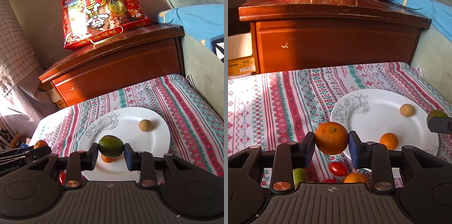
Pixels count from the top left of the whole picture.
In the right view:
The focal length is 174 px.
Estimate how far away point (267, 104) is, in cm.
31.6
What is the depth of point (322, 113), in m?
0.309
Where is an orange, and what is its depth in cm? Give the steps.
Pixel: (331, 138)
Edges: (331, 121), (331, 155)
Apparent span = 155 − 121 = 34 px
Actual span ≈ 2.9 cm
Depth = focal length × actual span / apparent span = 174 × 2.9 / 34 = 14.8 cm
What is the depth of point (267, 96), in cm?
33.2
